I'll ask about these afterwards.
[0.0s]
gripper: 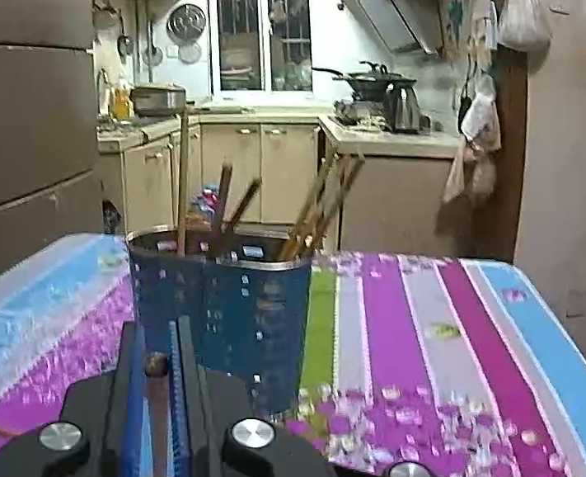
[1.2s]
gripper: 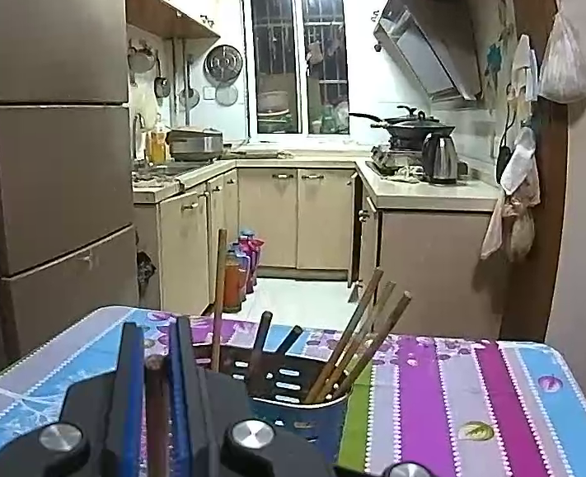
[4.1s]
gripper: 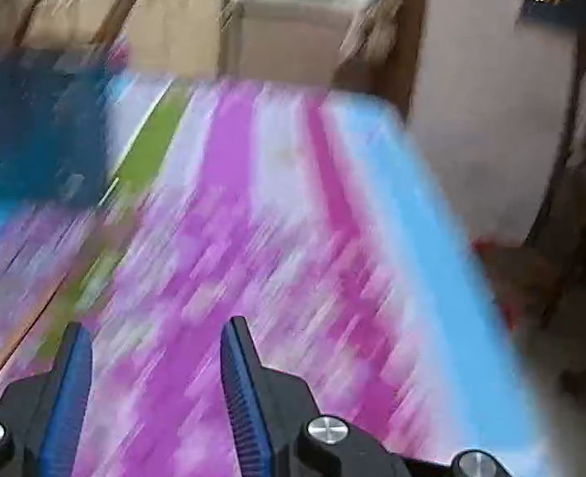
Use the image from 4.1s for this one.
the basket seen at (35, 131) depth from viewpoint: 1.2 feet
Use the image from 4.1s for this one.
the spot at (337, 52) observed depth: 5.8 feet
